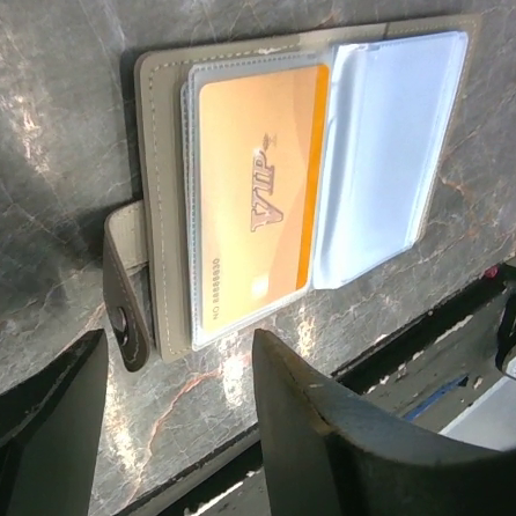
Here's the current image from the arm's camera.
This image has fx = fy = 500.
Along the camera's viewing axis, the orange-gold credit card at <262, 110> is 154mm out.
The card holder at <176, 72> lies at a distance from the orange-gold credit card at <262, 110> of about 31mm.
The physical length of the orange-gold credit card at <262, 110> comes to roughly 84mm.
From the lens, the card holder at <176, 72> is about 137mm away.
